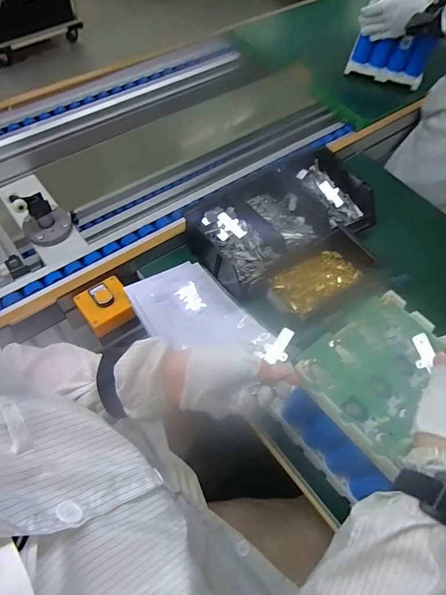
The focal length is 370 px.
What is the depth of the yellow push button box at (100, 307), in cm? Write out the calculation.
Endpoints: (84, 319), (126, 294)
Physical span ≈ 7.9 cm
Span in the image = sqrt((126 - 84)^2 + (319 - 294)^2) = 49 px
Depth = focal length * physical span / span in the image = 370 * 7.9 / 49 = 59.7 cm
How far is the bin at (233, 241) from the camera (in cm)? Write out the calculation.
Endpoints: (185, 216), (256, 291)
Physical span ≈ 18.2 cm
Span in the image = sqrt((256 - 185)^2 + (291 - 216)^2) = 103 px
Depth = focal length * physical span / span in the image = 370 * 18.2 / 103 = 65.4 cm
